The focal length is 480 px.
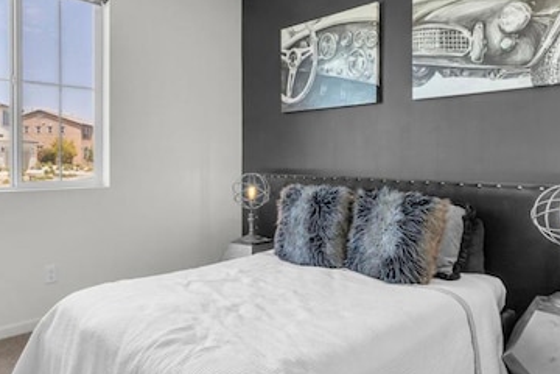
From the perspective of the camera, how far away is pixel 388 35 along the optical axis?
3.11 m

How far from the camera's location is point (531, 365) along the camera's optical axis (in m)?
2.08

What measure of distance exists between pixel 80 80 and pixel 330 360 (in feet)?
8.39

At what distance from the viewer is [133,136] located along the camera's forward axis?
3.37 metres

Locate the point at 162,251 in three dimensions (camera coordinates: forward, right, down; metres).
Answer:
(3.63, -0.90, 0.49)

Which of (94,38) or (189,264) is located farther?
(189,264)

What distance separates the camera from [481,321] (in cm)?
213

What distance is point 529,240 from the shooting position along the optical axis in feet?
8.27

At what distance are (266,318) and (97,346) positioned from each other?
0.60 m

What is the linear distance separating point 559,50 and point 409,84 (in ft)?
2.73

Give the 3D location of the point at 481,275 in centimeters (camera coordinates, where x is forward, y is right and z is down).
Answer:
(253, 102, 44)

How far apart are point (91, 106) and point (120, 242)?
975mm

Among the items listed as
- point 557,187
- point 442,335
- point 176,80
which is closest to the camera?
point 442,335

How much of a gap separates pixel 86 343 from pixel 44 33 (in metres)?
2.15

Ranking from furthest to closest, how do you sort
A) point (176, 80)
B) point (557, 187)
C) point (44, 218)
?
point (176, 80)
point (44, 218)
point (557, 187)

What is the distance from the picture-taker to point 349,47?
329 centimetres

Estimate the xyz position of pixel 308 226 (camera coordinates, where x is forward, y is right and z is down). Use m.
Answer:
(2.71, 0.16, 0.22)

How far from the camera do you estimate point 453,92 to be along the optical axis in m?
2.81

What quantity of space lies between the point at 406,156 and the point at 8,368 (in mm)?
2564

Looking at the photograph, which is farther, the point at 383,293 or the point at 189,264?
the point at 189,264

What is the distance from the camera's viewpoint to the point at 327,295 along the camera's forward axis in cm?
209

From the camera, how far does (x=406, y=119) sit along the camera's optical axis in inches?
120

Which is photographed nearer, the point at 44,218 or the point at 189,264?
the point at 44,218
